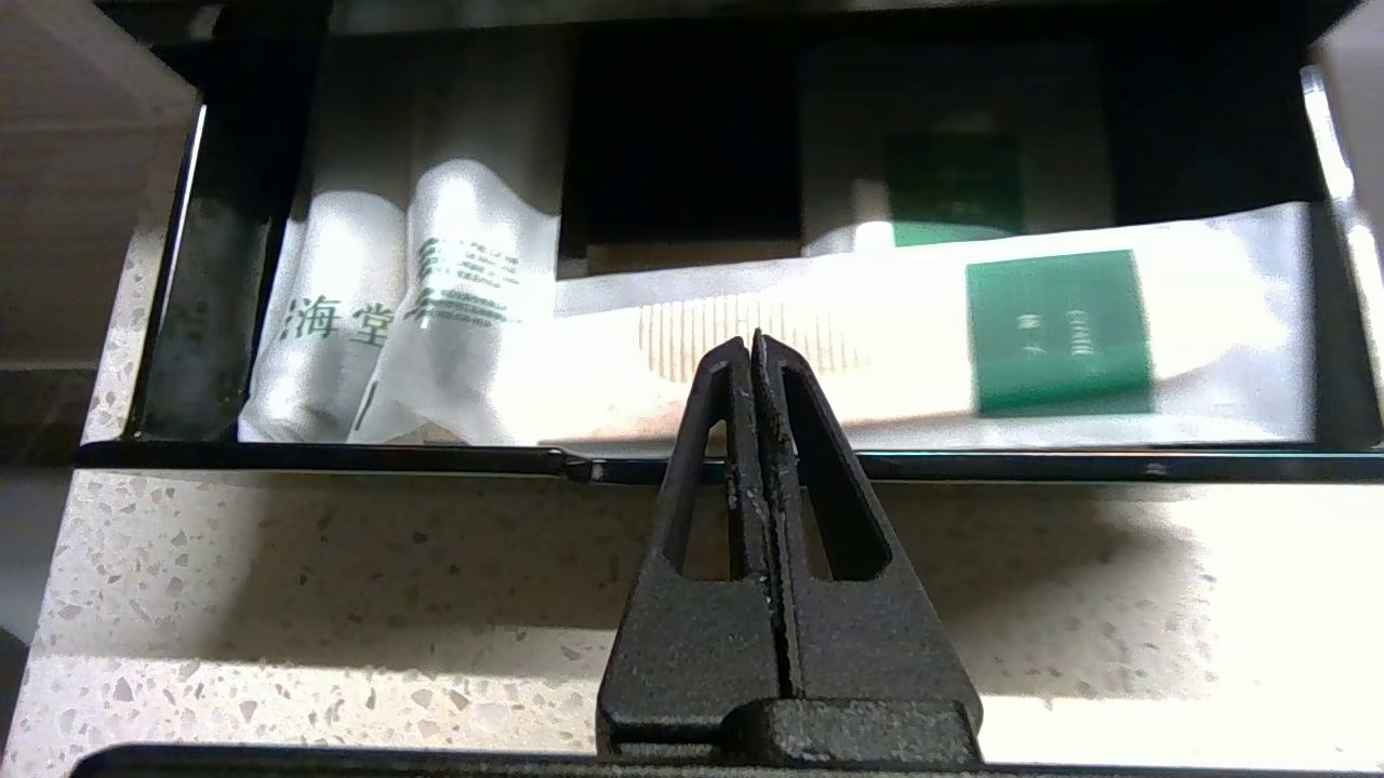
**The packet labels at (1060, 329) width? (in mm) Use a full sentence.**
The packet labels at (1060, 329) is approximately 28 mm in width.

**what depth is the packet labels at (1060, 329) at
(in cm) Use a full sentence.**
The range from the camera to the packet labels at (1060, 329) is 12.0 cm.

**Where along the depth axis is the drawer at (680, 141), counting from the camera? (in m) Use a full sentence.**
The range from the camera to the drawer at (680, 141) is 0.160 m.

